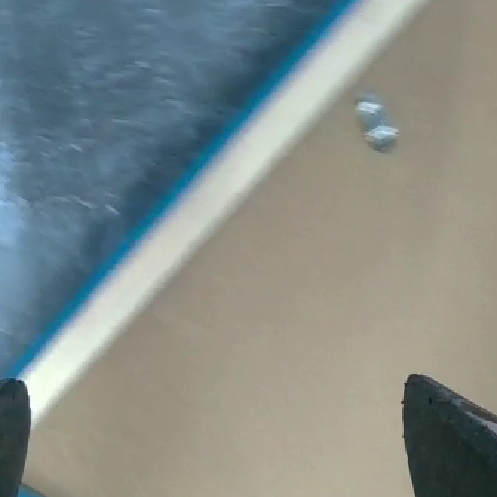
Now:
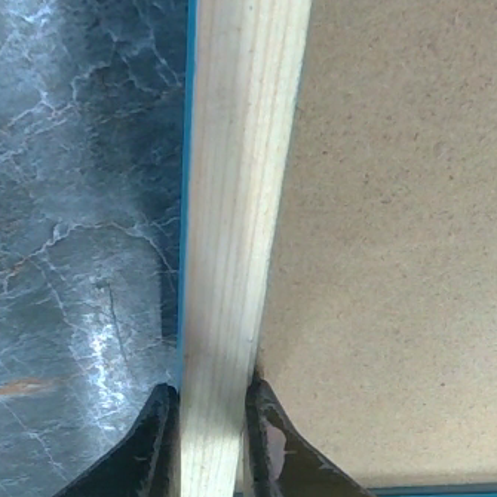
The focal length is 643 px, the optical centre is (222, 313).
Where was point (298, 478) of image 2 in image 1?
on the gripper
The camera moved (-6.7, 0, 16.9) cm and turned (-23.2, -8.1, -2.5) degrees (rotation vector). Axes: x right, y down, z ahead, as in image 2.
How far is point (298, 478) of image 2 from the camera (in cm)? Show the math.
Match in image 1: it moves with the camera, so can't triangulate
Depth by eye ≈ 8.9 cm
